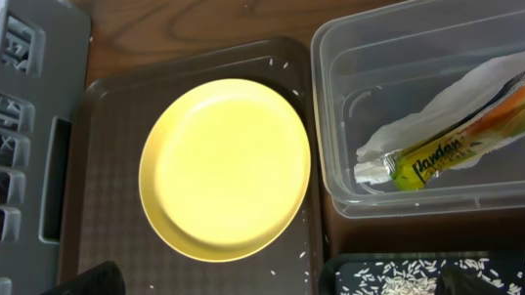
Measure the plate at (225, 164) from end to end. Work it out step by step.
Physical size ≈ 18.5 cm
Endpoints: (182, 253), (265, 87)
Size in pixels = √((265 − 182)² + (253 − 87)²) = 186 px
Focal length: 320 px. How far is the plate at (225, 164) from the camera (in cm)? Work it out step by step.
Depth = focal length × physical size ÷ size in pixels = 320 × 18.5 ÷ 186 = 31.8 cm
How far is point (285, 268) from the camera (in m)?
0.30
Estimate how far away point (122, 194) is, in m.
0.36
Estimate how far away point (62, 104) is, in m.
0.39
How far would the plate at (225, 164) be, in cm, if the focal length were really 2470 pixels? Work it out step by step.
Depth = focal length × physical size ÷ size in pixels = 2470 × 18.5 ÷ 186 = 245.7 cm
